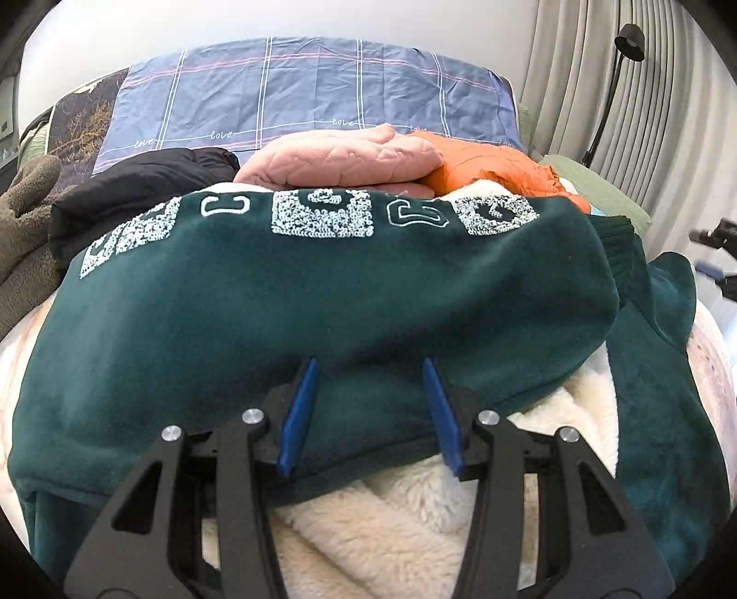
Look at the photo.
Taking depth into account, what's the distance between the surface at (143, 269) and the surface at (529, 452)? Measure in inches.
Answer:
Approximately 6.7 inches
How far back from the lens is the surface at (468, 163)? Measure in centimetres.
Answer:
Approximately 25.6 centimetres
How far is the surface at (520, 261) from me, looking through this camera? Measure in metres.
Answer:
Approximately 0.130 metres
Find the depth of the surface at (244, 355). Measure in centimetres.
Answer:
Approximately 10.1 centimetres
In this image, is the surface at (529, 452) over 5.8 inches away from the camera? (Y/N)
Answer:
N
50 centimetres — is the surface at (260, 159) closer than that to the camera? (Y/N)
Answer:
Y
